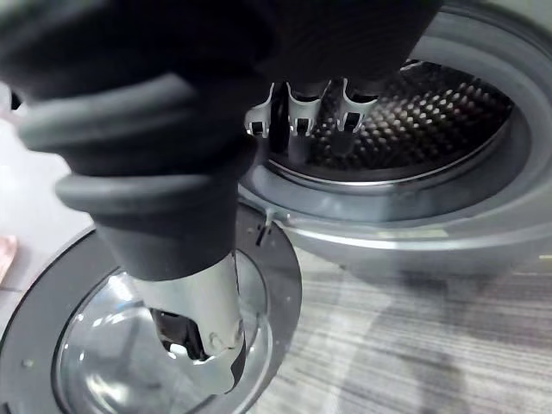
**Question:** Give the depth of the point at 426,316 relative to the camera. Round it.
**Answer:** around 56 cm

**Question:** Does the point at 235,209 fall at a range of less than 18 cm from the camera? Yes or no?
**Answer:** yes

**Question:** Which sits in front relative to the camera, the point at 260,329 or the point at 206,316?
**Answer:** the point at 206,316

**Question:** Which of these two is further from the camera: the point at 311,318, the point at 337,197?
**Answer:** the point at 311,318

**Question:** How much distance lies between the point at 206,316 and the point at 426,316, point to point? Round it.
**Answer:** around 60 cm

**Question:** Need depth of the point at 446,385 from the camera. Round it.
**Answer:** around 50 cm

